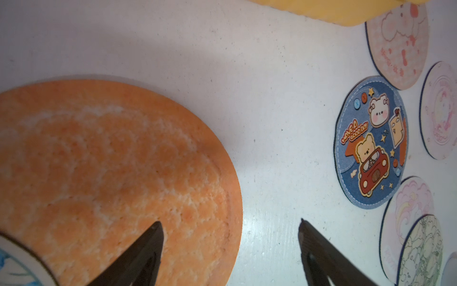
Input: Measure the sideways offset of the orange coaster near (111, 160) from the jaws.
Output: left by 0.083 metres
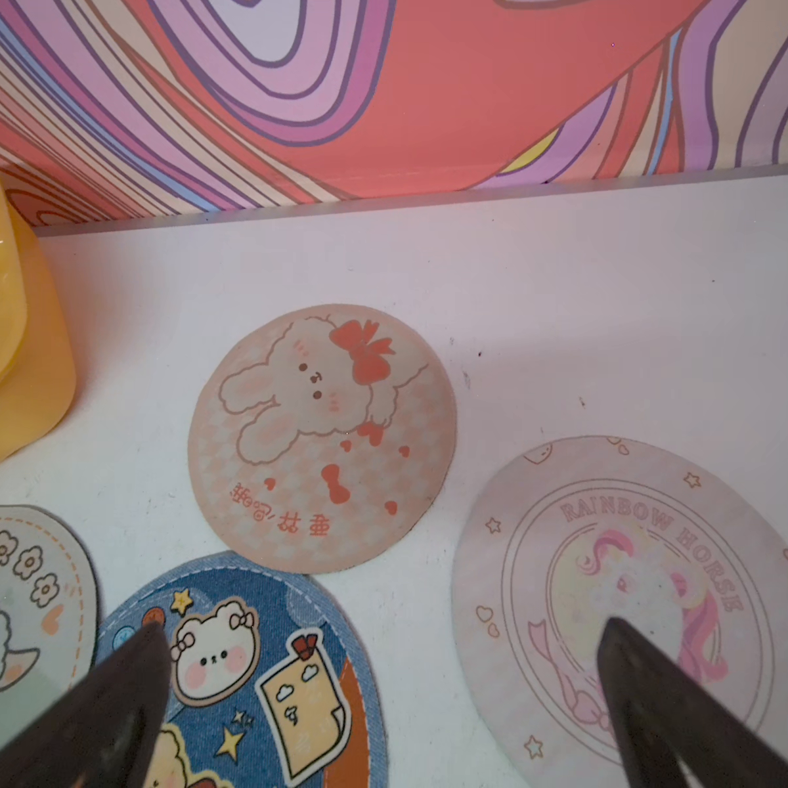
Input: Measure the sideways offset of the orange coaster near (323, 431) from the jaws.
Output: left by 0.047 metres
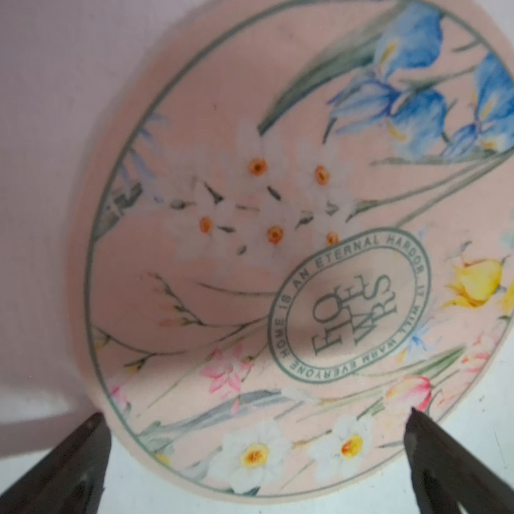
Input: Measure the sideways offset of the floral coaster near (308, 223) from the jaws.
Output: right by 0.017 metres
